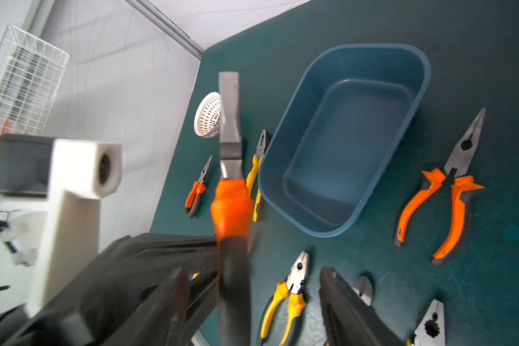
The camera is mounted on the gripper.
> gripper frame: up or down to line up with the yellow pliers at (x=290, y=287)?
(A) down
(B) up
A
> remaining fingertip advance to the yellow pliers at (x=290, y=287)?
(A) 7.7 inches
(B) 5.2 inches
B
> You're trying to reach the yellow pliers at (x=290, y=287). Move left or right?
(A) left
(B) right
B
